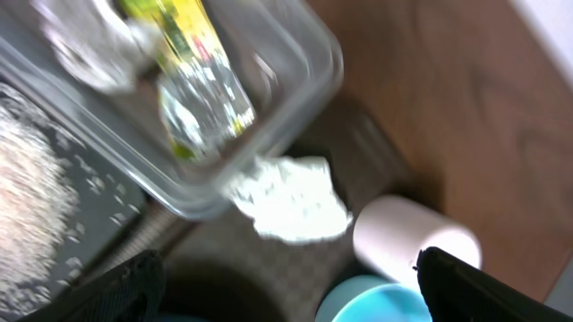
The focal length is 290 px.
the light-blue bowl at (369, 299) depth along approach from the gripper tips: 4.2 in
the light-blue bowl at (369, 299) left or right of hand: right
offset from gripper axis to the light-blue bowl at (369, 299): right by 2.8 in; down by 5.9 in
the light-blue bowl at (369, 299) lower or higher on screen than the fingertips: lower
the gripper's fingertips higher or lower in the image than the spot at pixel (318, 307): higher
